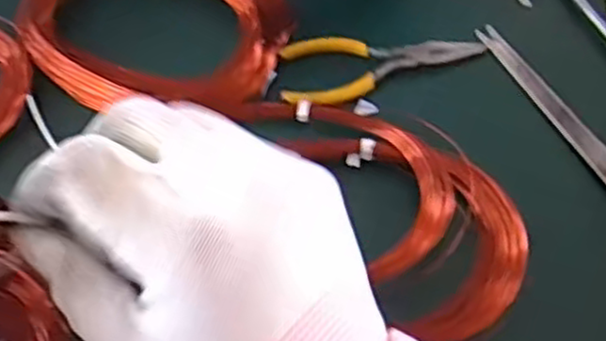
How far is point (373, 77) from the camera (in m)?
0.44
